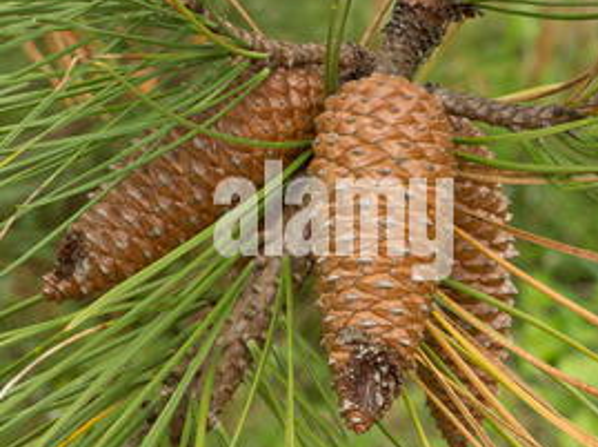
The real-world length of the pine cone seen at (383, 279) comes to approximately 0.10 meters.
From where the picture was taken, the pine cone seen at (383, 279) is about 0.58 meters away.
